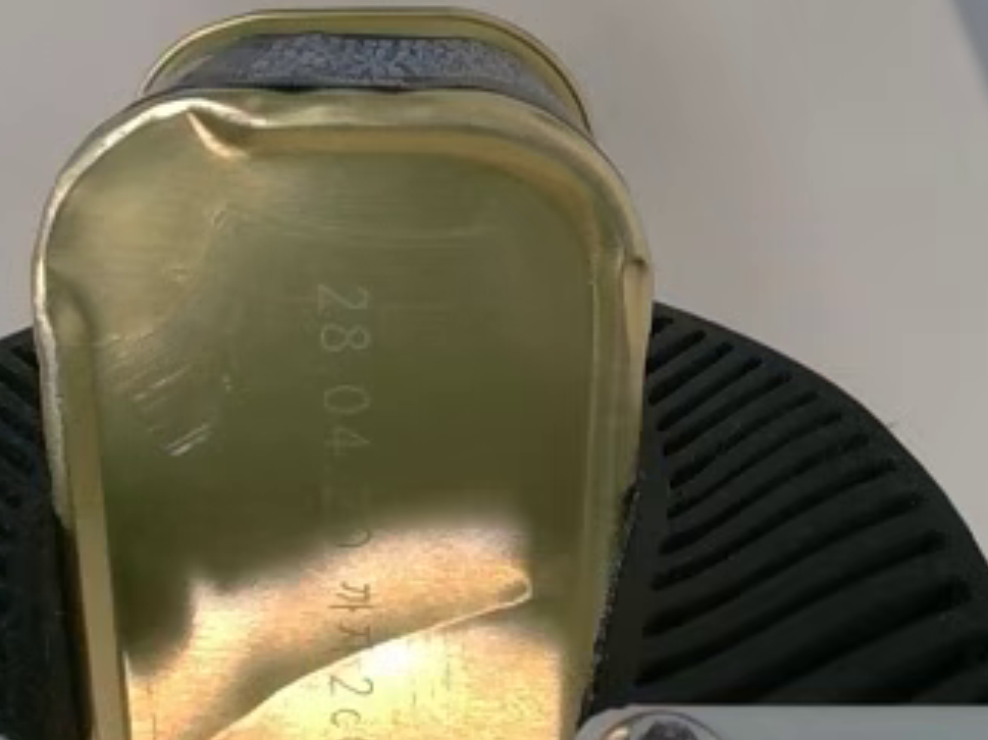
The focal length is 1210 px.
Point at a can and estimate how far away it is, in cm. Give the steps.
Location: (341, 279)
Edges: (59, 516), (622, 516)
Size in the image = 622 - 59 = 563 px
Actual size ≈ 4.5 cm
Depth = focal length * actual size / size in the image = 1210 * 4.5 / 563 = 9.7 cm
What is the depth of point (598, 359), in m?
0.093
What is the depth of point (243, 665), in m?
0.099
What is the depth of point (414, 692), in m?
0.100
